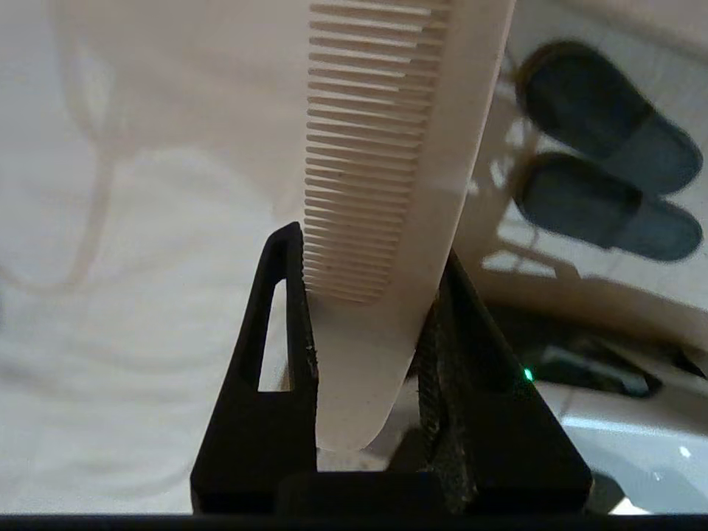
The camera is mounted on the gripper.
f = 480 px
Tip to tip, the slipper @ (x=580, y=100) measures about ten inches.
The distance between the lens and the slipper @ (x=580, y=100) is twenty-two inches.
